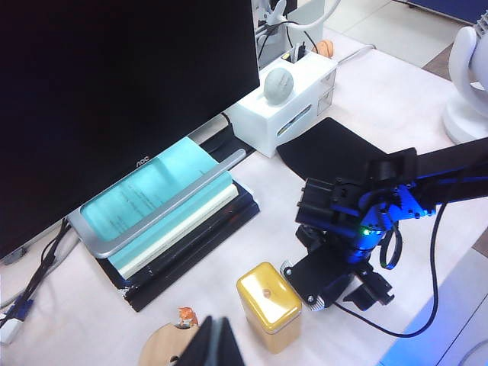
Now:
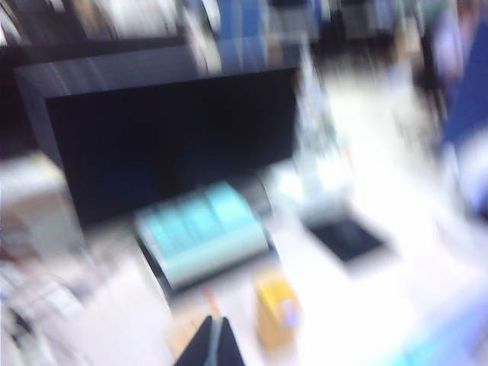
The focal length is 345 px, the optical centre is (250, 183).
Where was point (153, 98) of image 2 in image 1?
out of view
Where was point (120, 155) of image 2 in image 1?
out of view
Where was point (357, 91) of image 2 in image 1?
out of view
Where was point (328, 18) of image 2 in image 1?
out of view
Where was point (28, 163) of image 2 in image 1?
out of view
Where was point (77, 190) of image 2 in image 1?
out of view
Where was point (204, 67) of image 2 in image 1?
out of view
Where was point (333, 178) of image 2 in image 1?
[308, 77]
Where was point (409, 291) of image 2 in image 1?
hidden
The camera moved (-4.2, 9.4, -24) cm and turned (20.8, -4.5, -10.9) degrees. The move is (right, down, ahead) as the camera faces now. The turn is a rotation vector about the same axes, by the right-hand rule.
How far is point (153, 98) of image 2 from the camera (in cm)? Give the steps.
In image 1: out of view, so can't triangulate
Depth ~ 61.8 cm
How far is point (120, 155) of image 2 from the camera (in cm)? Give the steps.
In image 1: out of view, so can't triangulate
Depth ~ 63.1 cm
